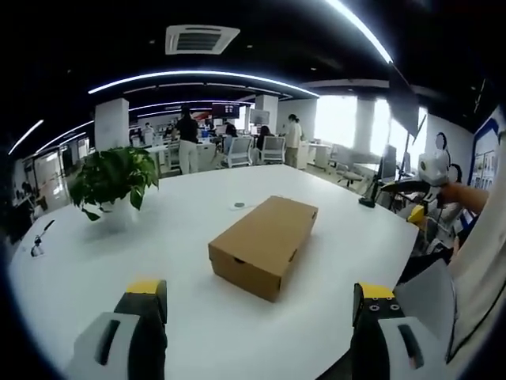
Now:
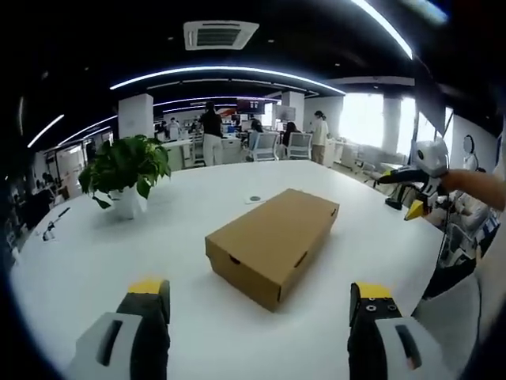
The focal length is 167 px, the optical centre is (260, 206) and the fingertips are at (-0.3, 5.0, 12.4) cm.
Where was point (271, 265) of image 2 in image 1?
[269, 262]
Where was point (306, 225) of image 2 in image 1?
[293, 227]
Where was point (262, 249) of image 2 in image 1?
[259, 250]
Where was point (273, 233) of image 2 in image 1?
[267, 236]
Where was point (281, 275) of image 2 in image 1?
[280, 269]
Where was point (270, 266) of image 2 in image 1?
[269, 262]
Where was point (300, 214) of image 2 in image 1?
[286, 218]
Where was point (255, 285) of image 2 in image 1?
[257, 280]
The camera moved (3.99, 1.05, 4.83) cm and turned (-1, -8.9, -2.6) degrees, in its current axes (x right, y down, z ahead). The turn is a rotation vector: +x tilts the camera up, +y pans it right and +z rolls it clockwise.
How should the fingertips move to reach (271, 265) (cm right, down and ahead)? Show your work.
Match in image 1: (269, 262)
Lens distortion: small
Without the rotation = (269, 262) rotated by (1, 8.9, 2.6) degrees = (293, 261)
Parallax in x = 293 − 271 = 22 px
Pixels from centre = 293 − 260 = 33 px
Depth = (focal length × move right − pixels from centre × move ahead) / parallax = (167 × 3.99 − 33 × 4.83) / 22 = (666.33 − 159.39) / 22 = 506.94 / 22 = 23.0 cm
Right of the camera ≈ 1.5 cm
Down from the camera ≈ 8.4 cm
From the fingertips = (right, down, depth) − fingertips = (1.5, 8.4, 23.0) − (-0.3, 5.0, 12.4) = (1.8, 3.4, 10.6) cm
Would closing now pinch that exact spot? no
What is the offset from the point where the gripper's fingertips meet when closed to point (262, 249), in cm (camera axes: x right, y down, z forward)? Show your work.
Match in image 1: (259, 250)
Lens distortion: small
Without the rotation = (259, 250) rotated by (1, 8.9, 2.6) degrees = (283, 248)
Parallax in x = 283 − 262 = 21 px
Pixels from centre = 283 − 260 = 23 px
Depth = (focal length × move right − pixels from centre × move ahead) / parallax = (167 × 3.99 − 23 × 4.83) / 21 = (666.33 − 111.09) / 21 = 555.24 / 21 = 26.4 cm
Right of the camera ≈ 0.2 cm
Down from the camera ≈ 7.0 cm
From the fingertips = (right, down, depth) − fingertips = (0.2, 7.0, 26.4) − (-0.3, 5.0, 12.4) = (0.5, 2.0, 14.0) cm
Would closing now pinch that exact spot? no
